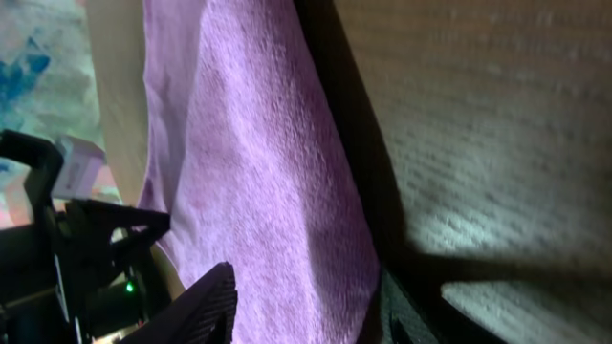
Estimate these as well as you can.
You point straight at the purple cloth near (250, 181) after moving 1 inch to the left and 0 inches up.
